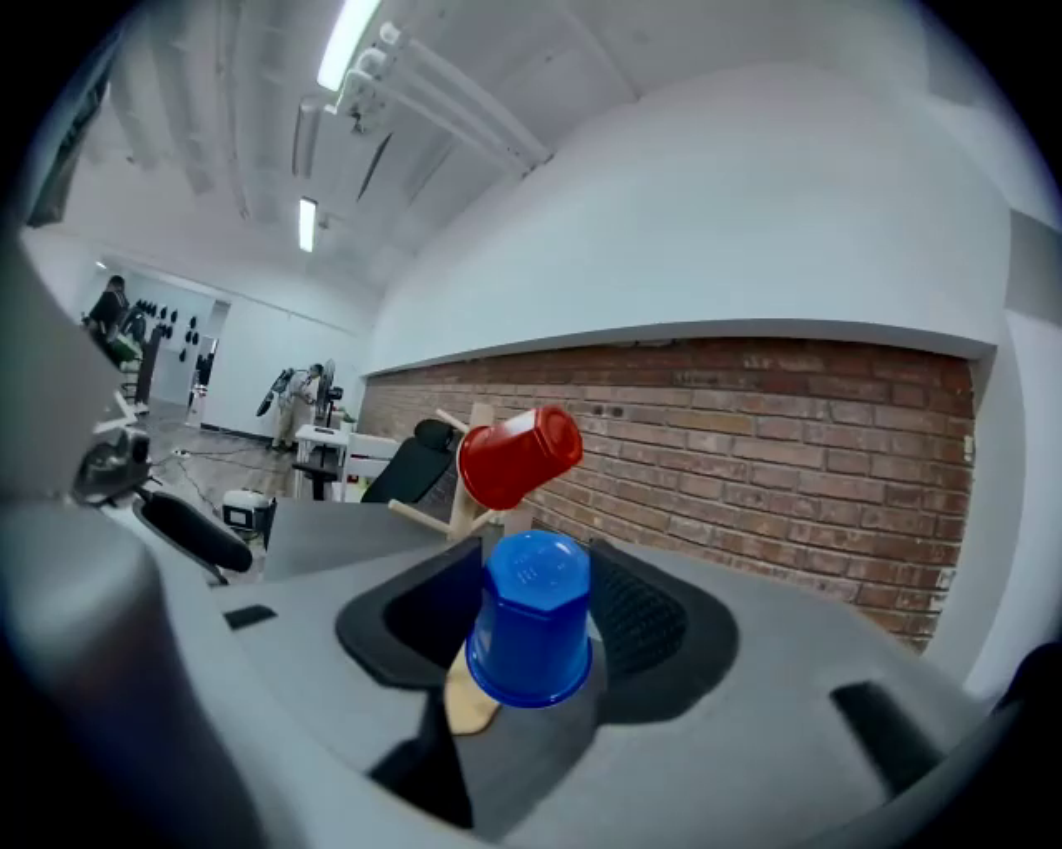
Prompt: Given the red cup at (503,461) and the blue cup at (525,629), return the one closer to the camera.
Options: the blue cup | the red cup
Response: the blue cup

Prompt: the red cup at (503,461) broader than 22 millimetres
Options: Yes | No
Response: Yes

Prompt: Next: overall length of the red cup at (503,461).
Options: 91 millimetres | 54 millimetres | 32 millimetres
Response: 91 millimetres

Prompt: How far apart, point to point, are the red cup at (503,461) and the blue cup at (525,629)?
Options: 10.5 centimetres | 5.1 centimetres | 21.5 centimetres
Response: 10.5 centimetres

